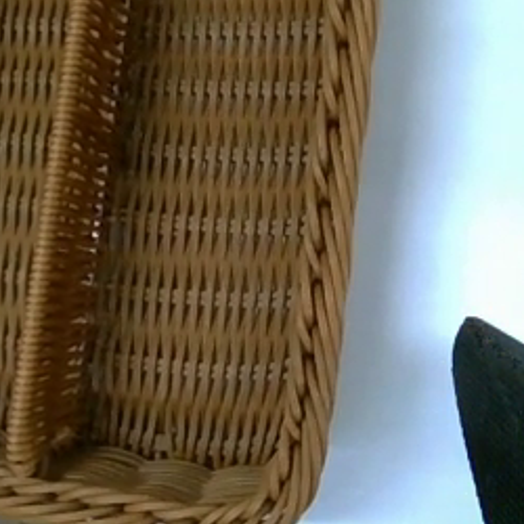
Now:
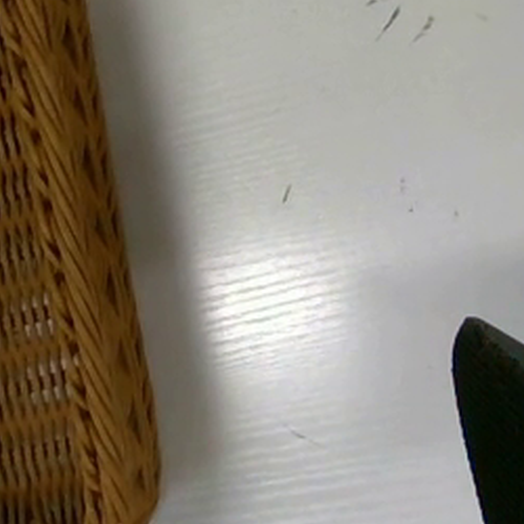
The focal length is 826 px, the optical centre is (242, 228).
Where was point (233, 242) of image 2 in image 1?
[471, 219]
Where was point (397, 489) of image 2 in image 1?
out of view
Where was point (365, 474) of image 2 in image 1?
out of view
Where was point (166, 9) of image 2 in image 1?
out of view
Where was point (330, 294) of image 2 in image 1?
out of view
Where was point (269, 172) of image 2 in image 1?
out of view
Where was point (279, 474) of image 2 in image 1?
[441, 469]
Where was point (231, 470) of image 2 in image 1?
[390, 449]
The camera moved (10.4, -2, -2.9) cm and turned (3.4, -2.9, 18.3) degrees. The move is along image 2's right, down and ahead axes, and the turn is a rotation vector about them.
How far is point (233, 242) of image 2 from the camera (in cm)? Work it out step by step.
In image 1: (471, 219)
Lens distortion: small
Corrected for the turn = (471, 219) rotated by (-3.4, 2.9, -18.3) degrees = (509, 188)
Parallax in x = 509 - 233 = 276 px
Pixels from centre = 509 - 242 = 267 px
Depth = (focal length · move right - pixels from centre · move ahead) / parallax = (826 · 10.4 - 267 · (-2.9)) / 276 = (8590.4 - (-774.3)) / 276 = 9364.7 / 276 = 33.9 cm
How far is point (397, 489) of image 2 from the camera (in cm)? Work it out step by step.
In image 1: out of view, so can't triangulate
Depth ≈ 31.7 cm
